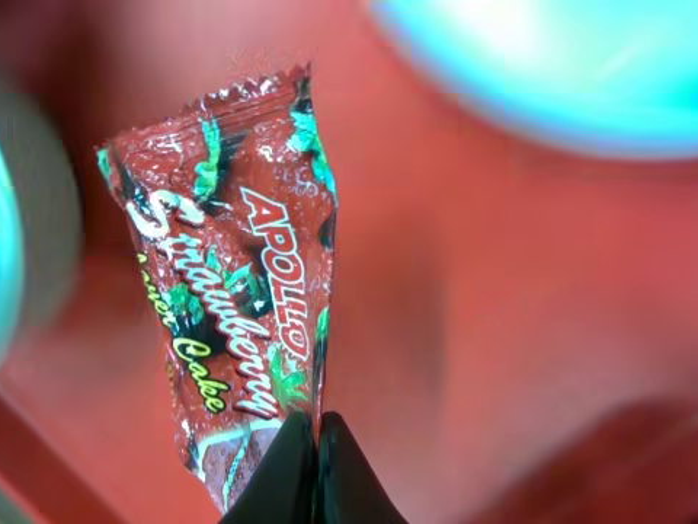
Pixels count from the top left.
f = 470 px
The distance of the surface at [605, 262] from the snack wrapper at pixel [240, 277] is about 4.5 inches.
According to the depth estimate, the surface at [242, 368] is 3.8 inches from the camera.
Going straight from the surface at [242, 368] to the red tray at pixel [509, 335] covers 3.6 inches.
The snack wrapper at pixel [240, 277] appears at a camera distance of 3.6 inches.
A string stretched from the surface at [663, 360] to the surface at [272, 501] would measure 5.5 inches.
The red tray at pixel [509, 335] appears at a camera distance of 6.1 inches.
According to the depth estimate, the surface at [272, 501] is 2.3 inches from the camera.
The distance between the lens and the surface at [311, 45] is 5.6 inches.
